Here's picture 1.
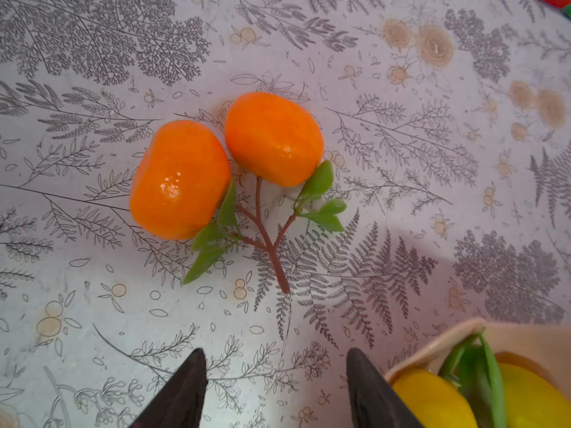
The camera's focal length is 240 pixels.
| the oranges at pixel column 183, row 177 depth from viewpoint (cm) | 12 |
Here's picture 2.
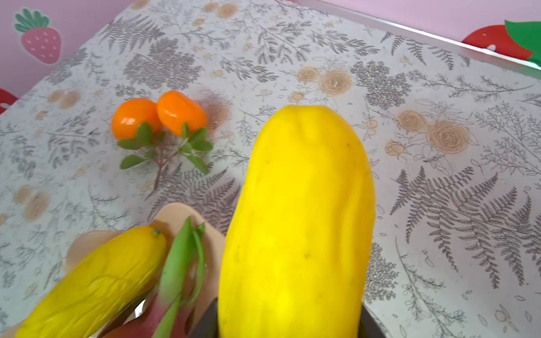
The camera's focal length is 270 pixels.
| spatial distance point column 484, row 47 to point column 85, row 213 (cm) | 55 |
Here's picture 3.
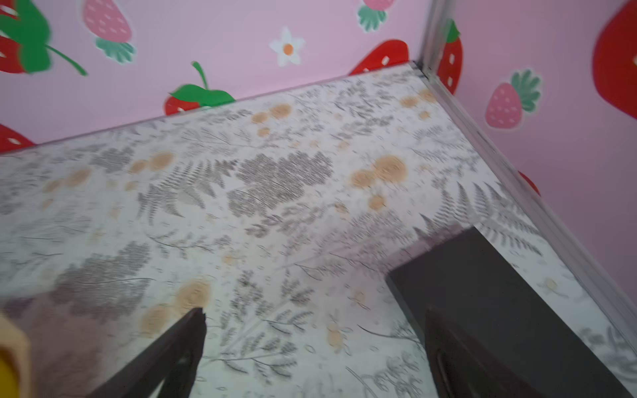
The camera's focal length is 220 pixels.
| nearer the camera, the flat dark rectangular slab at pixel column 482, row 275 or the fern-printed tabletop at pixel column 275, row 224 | flat dark rectangular slab |
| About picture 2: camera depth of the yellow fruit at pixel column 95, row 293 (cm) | 22 |
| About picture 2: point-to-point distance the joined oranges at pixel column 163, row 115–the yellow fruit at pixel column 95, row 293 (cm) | 19 |
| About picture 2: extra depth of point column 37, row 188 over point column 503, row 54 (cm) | 9 |
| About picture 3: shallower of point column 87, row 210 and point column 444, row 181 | point column 444, row 181 |
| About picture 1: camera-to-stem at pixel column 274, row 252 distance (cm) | 16 |
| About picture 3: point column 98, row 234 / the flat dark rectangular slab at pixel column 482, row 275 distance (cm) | 46 |
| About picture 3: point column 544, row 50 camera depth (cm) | 26 |
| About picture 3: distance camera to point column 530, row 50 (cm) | 27 |
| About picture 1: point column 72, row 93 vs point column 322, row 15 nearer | point column 72, row 93 |
